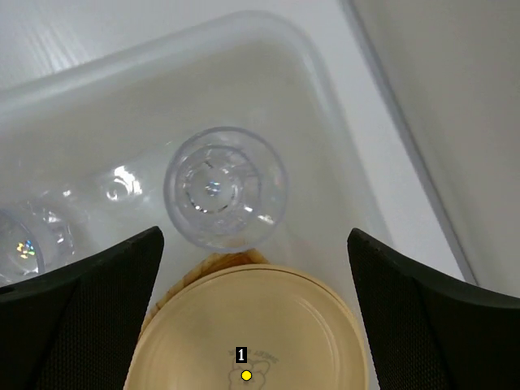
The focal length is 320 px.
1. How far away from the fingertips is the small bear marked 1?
about 18.7 centimeters
